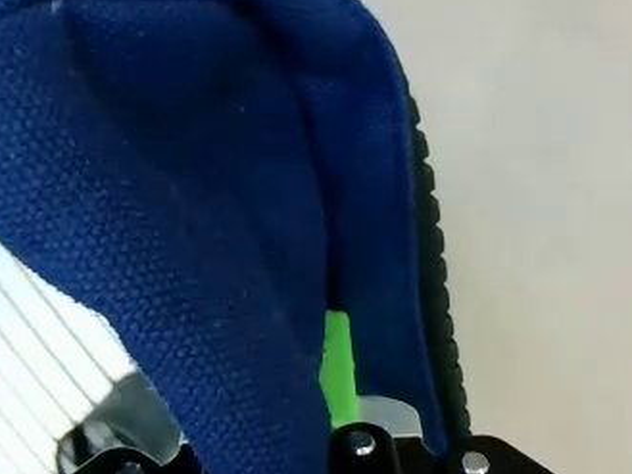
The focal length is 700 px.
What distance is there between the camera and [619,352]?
1.212 feet

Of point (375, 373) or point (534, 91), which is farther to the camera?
point (534, 91)

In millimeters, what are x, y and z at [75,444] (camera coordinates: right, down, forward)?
(-179, 160, 494)

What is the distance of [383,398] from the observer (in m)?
0.140

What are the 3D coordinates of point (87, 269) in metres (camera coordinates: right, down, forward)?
(-0.027, 0.004, 0.081)

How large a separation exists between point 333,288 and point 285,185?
25 mm

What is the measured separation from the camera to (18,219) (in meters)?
0.078

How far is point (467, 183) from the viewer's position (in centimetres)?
36.1

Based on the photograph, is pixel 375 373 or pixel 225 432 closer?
pixel 225 432

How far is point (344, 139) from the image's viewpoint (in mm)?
128

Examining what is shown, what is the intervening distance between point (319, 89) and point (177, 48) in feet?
0.101

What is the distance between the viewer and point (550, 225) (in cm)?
36.0

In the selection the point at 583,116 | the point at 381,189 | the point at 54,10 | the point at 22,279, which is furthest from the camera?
the point at 22,279

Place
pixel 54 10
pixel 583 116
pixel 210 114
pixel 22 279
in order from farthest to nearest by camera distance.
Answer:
pixel 22 279, pixel 583 116, pixel 210 114, pixel 54 10

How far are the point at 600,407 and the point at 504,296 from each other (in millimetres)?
92

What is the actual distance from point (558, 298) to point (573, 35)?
0.140 metres

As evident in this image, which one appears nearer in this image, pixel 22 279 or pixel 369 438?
pixel 369 438

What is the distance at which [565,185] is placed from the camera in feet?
1.165

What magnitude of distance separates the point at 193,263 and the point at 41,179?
0.072ft

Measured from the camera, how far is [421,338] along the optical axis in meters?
0.139

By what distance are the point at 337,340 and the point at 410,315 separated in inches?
0.62

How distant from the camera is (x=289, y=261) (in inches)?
4.79

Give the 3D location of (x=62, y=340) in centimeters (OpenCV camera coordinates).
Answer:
(-21.6, 9.2, 57.0)
